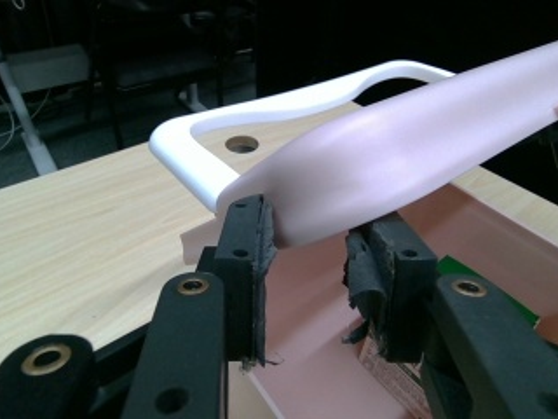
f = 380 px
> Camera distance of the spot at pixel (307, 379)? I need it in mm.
300
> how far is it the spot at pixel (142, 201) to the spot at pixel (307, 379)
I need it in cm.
28.3
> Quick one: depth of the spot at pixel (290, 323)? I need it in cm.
32.5
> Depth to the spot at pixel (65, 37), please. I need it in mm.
1692
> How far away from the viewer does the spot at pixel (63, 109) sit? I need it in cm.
187.4
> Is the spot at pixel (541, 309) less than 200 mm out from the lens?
no
